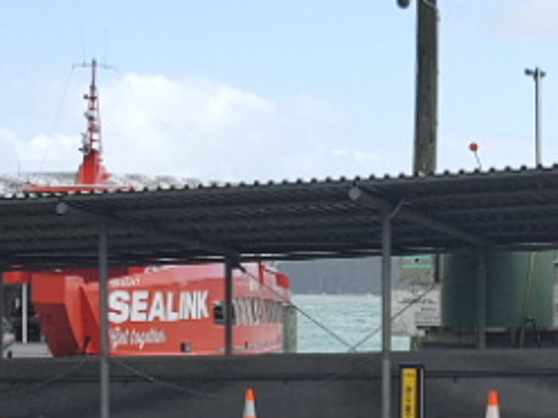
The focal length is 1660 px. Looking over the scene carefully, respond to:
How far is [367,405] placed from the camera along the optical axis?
17642 mm

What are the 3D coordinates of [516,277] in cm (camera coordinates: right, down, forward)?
(307, 89, 2131)

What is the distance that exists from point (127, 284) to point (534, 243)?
15.5 m

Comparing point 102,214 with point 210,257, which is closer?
point 102,214

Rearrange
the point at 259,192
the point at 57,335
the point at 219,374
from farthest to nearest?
the point at 57,335, the point at 219,374, the point at 259,192

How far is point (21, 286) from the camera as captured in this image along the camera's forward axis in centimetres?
4004

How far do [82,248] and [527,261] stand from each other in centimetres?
567

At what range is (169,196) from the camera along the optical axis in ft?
51.2

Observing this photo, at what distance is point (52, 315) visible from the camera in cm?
3256

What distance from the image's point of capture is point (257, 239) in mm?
19083

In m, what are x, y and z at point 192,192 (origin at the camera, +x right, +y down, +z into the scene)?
(-0.78, -0.15, 15.41)

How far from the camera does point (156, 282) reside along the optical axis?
114 feet

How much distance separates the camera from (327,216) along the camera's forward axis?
16.9m

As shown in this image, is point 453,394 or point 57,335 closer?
point 453,394

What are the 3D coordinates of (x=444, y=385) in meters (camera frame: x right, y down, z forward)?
(1.75, 1.87, 17.47)

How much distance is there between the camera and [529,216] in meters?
17.0

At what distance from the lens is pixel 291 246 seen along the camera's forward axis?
20.0 metres

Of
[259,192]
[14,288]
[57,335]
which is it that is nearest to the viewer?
[259,192]

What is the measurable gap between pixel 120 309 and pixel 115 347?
0.91 metres

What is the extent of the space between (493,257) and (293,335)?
103 ft

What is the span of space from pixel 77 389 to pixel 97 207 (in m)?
3.23

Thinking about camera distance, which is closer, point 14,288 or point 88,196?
point 88,196

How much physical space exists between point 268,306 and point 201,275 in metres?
9.32
